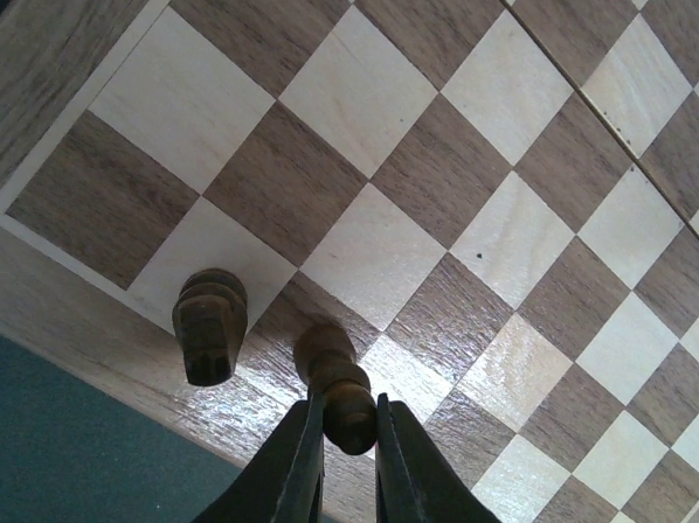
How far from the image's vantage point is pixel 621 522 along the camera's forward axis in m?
0.169

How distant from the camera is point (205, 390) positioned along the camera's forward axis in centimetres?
12.1

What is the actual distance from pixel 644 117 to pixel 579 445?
10.9 centimetres

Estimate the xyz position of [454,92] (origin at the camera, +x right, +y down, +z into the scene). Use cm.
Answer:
(2.8, -4.5, 12.1)

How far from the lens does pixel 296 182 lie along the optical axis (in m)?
0.116

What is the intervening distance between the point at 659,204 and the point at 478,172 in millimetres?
65

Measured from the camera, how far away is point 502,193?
0.427ft

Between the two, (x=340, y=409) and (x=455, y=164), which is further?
(x=455, y=164)

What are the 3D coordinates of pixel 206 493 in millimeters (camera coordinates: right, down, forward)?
(-48, 78, 152)

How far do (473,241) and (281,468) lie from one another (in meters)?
0.089

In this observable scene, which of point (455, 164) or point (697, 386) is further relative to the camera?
point (697, 386)

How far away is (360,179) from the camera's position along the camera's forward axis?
0.120 meters

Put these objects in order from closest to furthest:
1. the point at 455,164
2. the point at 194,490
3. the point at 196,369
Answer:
the point at 196,369 → the point at 455,164 → the point at 194,490

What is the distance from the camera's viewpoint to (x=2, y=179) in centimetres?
10.0

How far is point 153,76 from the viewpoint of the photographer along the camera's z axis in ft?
0.339

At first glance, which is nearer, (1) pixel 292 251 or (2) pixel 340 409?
(2) pixel 340 409

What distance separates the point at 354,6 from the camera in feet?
0.364

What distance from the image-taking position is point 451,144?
12.4 centimetres

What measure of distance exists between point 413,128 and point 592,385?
0.345 ft

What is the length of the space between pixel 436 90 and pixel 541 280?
0.065 m

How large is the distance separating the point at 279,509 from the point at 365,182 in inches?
3.31

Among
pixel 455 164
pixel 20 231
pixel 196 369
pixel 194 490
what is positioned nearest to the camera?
pixel 196 369

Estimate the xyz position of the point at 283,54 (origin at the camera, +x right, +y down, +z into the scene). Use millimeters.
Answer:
(-16, -49, 109)
